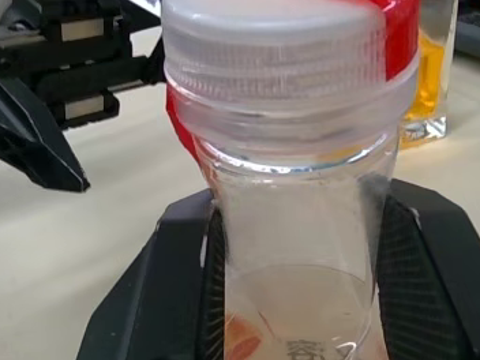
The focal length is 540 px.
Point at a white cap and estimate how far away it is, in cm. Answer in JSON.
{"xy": [254, 47], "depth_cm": 6.5}
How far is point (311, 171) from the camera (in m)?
0.075
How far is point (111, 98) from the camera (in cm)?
25.0
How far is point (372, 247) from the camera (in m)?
0.088
